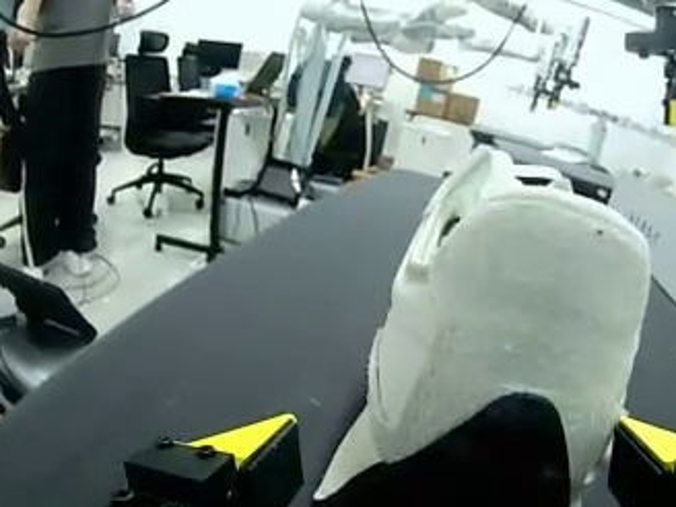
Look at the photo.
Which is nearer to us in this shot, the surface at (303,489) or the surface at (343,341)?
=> the surface at (303,489)
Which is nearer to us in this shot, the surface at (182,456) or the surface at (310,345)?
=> the surface at (182,456)
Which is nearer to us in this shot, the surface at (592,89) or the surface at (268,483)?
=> the surface at (268,483)
